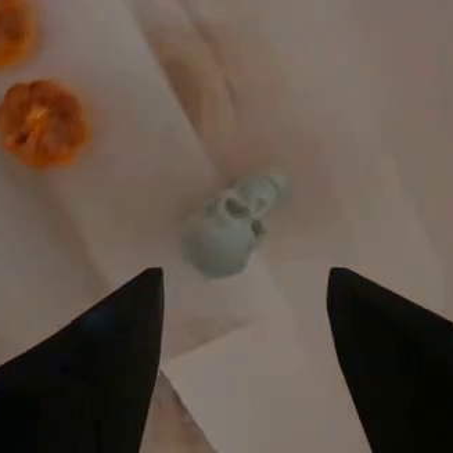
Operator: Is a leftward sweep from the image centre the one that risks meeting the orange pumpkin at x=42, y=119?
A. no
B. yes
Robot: B
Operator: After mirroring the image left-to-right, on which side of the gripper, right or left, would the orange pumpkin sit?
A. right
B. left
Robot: A
